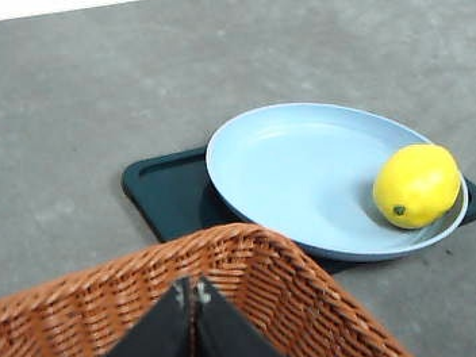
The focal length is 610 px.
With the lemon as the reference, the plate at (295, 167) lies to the left in the picture.
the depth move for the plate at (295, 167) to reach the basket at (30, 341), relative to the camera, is closer
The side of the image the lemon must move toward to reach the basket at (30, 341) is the left.
